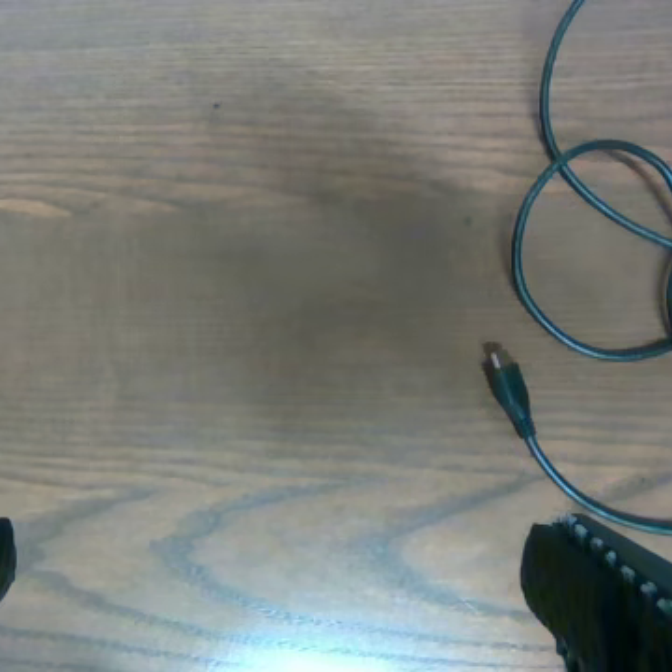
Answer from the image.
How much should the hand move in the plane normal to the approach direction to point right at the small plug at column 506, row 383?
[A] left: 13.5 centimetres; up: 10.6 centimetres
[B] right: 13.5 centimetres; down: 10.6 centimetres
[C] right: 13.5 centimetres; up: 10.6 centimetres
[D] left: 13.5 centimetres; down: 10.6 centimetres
[B] right: 13.5 centimetres; down: 10.6 centimetres
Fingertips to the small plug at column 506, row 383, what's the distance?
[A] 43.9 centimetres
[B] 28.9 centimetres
[B] 28.9 centimetres
